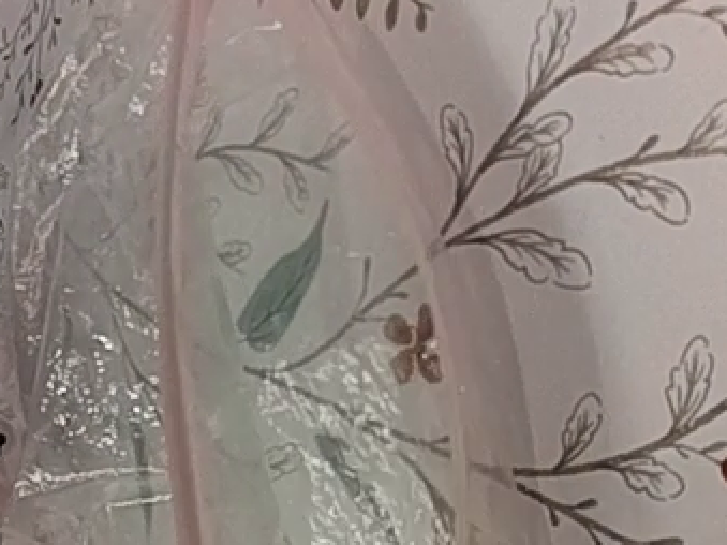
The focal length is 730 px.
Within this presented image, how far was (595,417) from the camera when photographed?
3.84 inches

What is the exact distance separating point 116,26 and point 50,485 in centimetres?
14.9

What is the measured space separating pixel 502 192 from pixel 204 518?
0.333ft

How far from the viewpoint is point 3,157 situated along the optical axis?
270mm

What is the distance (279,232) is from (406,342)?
0.04 meters

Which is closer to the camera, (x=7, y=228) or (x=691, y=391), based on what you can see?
(x=691, y=391)

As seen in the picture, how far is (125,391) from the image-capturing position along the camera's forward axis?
0.615ft

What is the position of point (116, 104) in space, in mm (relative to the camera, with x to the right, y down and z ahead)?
(-71, -50, 201)

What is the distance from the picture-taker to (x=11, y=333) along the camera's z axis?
0.25m

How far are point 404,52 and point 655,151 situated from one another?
51 millimetres

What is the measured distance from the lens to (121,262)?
0.629ft

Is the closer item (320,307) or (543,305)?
(543,305)

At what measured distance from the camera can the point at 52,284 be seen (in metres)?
0.23

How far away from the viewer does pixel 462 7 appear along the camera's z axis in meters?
0.12

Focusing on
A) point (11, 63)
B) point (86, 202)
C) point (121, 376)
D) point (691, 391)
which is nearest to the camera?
point (691, 391)

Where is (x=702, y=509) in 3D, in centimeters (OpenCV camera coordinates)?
(4.5, 3.0, 8.5)

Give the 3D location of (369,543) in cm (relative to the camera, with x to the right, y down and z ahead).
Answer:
(0.1, 4.8, 12.4)

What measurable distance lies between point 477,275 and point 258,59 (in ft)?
0.25

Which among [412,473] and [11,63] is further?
[11,63]

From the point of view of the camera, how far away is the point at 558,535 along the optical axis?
99mm

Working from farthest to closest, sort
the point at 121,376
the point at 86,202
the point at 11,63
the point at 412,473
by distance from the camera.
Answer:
the point at 11,63 → the point at 86,202 → the point at 121,376 → the point at 412,473

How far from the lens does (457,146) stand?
117 mm

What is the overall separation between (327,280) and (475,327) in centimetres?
3.4
